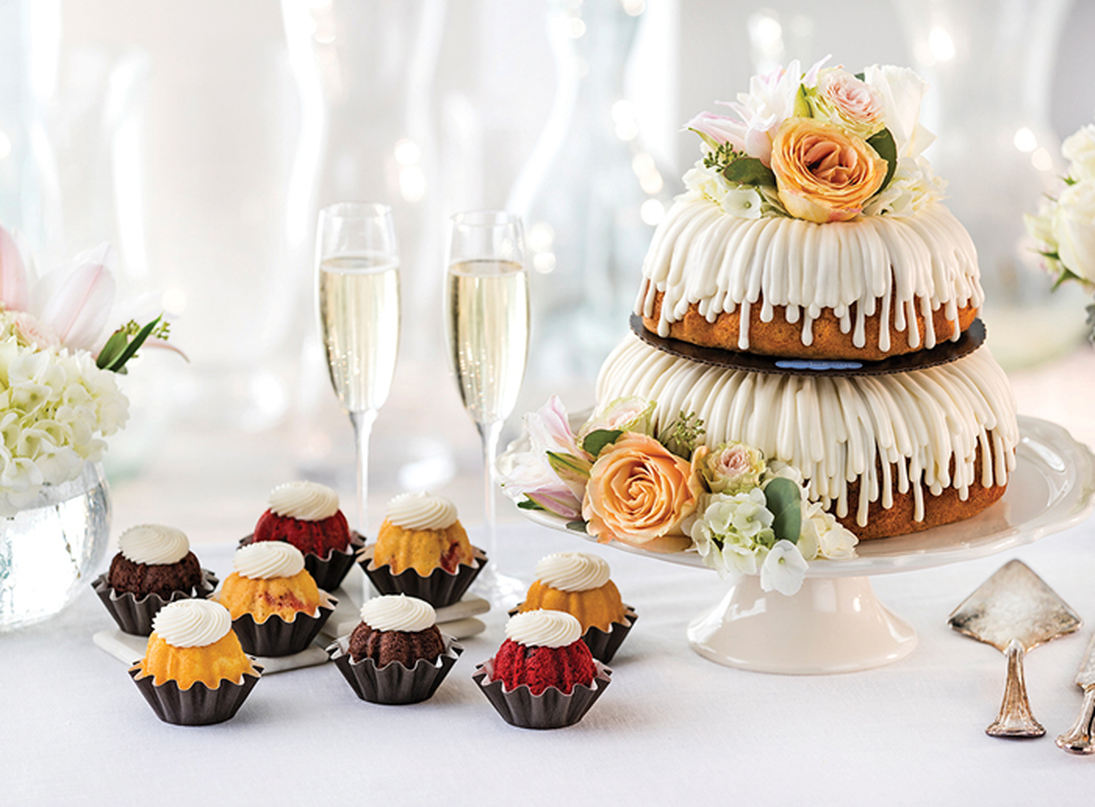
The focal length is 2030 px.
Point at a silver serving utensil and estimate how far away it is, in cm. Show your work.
Location: (1014, 634)
Edges: (1014, 560), (1016, 735)
Apparent size = sqrt((1016 - 1014)^2 + (735 - 560)^2) = 175 px
Real size ≈ 10.2 cm
Depth = focal length * real size / apparent size = 2030 * 10.2 / 175 = 118.3 cm
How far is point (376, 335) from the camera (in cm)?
126.0
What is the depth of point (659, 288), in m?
1.146
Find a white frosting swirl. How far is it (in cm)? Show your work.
Location: (191, 623)
Edges: (152, 624), (230, 621)
Apparent size = sqrt((230 - 152)^2 + (624 - 621)^2) = 78 px
Real size ≈ 4.0 cm
Depth = focal length * real size / apparent size = 2030 * 4.0 / 78 = 104.1 cm
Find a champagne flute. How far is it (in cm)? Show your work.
Location: (488, 341)
Edges: (485, 213), (495, 601)
Apparent size = sqrt((495 - 485)^2 + (601 - 213)^2) = 388 px
Real size ≈ 23.7 cm
Depth = focal length * real size / apparent size = 2030 * 23.7 / 388 = 124.0 cm
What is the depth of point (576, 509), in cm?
110.1
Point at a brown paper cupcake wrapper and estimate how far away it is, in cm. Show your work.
Location: (543, 702)
Edges: (487, 698), (595, 701)
Apparent size = sqrt((595 - 487)^2 + (701 - 698)^2) = 108 px
Real size ≈ 5.6 cm
Depth = focal length * real size / apparent size = 2030 * 5.6 / 108 = 105.3 cm
